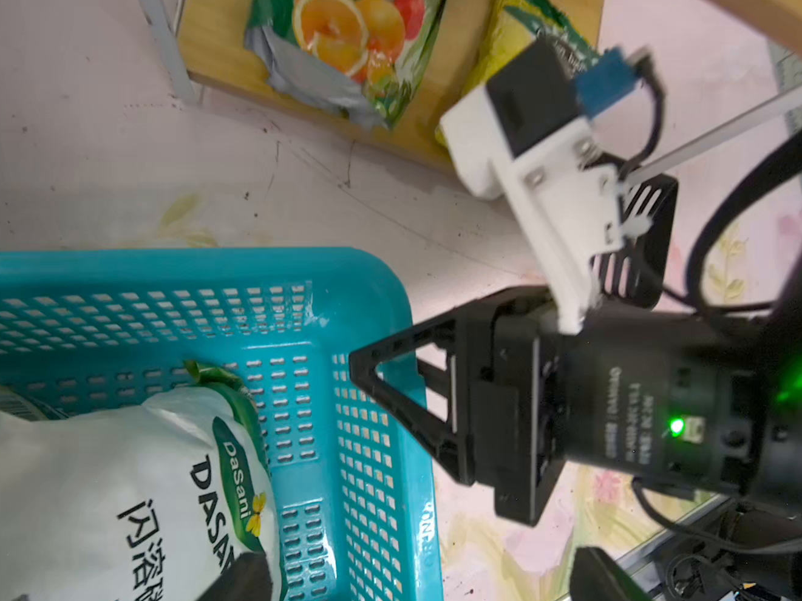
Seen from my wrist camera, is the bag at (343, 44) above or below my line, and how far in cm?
Estimate: 12.3 centimeters up.
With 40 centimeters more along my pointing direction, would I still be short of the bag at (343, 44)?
No.
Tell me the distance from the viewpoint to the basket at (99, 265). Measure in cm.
The basket at (99, 265) sits about 17.0 centimeters away.
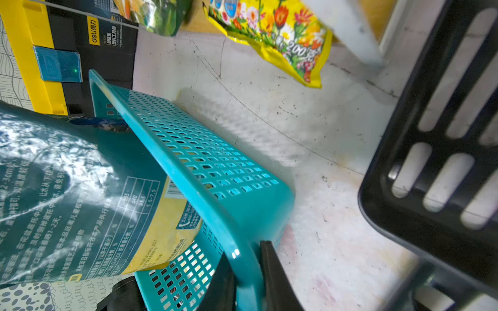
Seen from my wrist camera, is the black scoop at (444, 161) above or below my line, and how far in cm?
Estimate: 4.0 centimeters up.
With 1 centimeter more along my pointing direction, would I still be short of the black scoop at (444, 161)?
Yes.
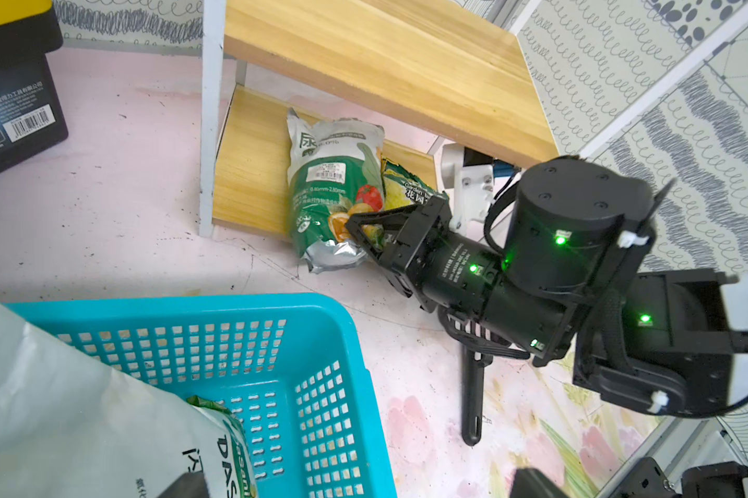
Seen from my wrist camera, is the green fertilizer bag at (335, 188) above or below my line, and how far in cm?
Estimate: 1.5 centimeters up.
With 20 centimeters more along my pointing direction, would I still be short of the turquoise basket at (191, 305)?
No.
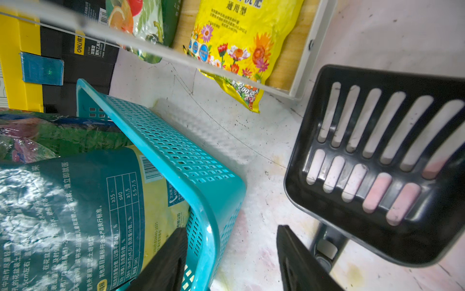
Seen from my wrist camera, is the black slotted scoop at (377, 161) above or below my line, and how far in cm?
Estimate: 1.8 centimeters up.
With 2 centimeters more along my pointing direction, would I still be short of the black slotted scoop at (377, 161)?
Yes.
